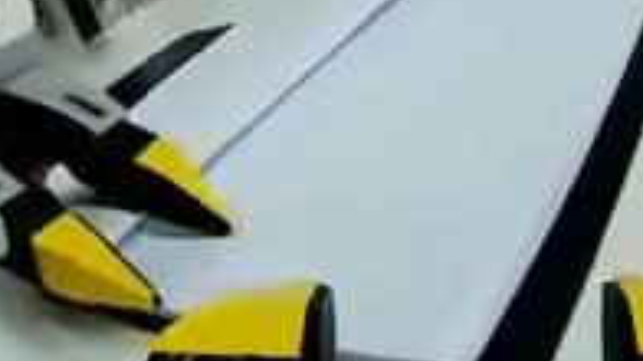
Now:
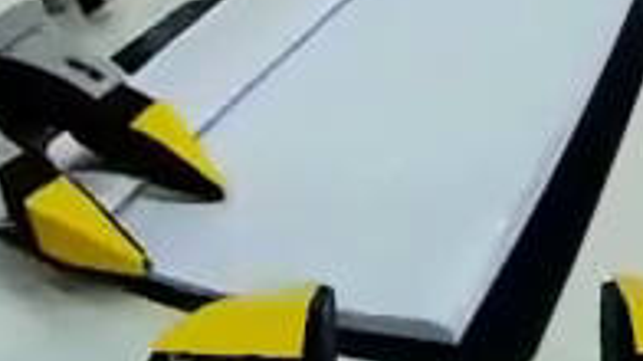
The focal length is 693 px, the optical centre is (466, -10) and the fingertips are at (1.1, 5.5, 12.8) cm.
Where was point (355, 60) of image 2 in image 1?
[358, 99]
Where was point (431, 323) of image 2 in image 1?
out of view
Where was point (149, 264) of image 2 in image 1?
[158, 299]
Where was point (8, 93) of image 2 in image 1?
[7, 128]
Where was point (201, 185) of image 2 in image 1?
[207, 220]
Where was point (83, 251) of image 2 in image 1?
[89, 286]
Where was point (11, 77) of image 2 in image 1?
[10, 111]
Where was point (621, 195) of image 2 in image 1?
[624, 233]
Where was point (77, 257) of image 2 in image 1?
[82, 293]
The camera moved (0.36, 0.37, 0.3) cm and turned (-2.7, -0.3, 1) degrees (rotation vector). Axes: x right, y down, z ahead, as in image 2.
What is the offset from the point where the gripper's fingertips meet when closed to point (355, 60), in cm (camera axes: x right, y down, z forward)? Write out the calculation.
Match in image 1: (358, 99)
Lens distortion: too large to triangulate
Estimated depth ≈ 32.9 cm
Right of the camera = (x - centre x) * depth / focal length = (355 - 466) * 32.9 / 693 = -5.3 cm
Down from the camera = (y - centre y) * depth / focal length = (60 - (-10)) * 32.9 / 693 = 3.3 cm
Offset = (right, down, depth) - fingertips = (-5.3, 3.3, 32.9) - (1.1, 5.5, 12.8) = (-6.4, -2.2, 20.1) cm
Would closing now pinch that exact spot? no
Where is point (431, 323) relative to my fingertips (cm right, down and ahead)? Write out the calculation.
Match in image 1: out of view, so can't triangulate
Estimated depth ≈ 14.7 cm
Right of the camera ≈ -0.8 cm
Down from the camera ≈ 7.7 cm
Offset = (right, down, depth) - fingertips = (-0.8, 7.7, 14.7) - (1.1, 5.5, 12.8) = (-1.9, 2.2, 1.9) cm
Would closing now pinch that exact spot? no
